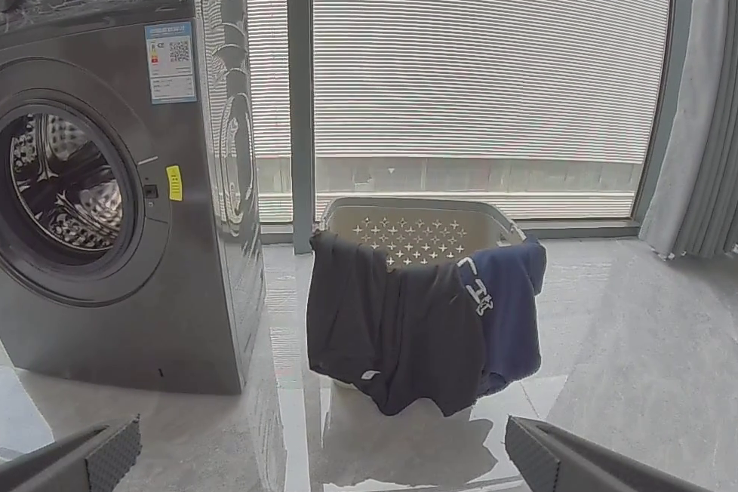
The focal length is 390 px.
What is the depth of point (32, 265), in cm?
65.7
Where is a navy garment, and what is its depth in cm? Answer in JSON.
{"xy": [500, 279], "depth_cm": 60.5}
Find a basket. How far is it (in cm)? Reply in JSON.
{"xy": [419, 231], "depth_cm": 87.8}
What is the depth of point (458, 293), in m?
0.612
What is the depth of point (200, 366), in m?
0.738
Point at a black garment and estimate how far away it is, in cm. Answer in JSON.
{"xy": [399, 335], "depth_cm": 65.4}
